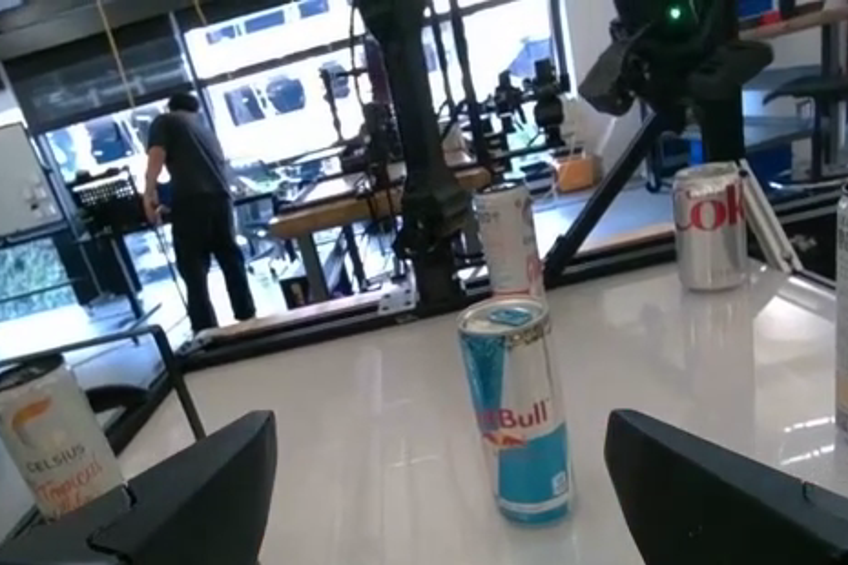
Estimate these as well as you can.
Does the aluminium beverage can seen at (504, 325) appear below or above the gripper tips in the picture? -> above
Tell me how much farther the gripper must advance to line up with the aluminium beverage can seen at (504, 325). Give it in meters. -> ~0.213 m
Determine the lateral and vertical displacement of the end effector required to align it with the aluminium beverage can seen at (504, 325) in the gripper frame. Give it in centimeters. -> 5.4 cm to the right, 5.2 cm down
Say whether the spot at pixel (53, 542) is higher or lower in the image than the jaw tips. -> lower
